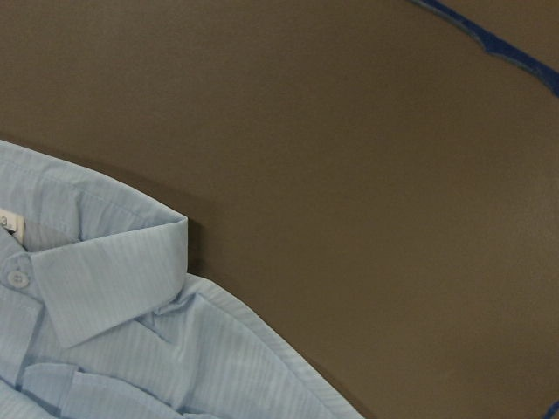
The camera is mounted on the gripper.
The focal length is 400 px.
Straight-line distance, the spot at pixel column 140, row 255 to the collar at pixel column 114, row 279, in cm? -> I'd say 2.3 cm.
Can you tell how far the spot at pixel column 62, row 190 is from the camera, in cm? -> About 24.2 cm from the camera.
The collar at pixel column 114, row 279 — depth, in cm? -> Its depth is about 24.7 cm.
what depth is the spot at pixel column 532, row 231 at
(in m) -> 0.218 m or so.
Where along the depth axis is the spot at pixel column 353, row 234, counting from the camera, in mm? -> I'd estimate 229 mm.
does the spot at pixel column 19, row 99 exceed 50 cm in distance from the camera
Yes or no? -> no
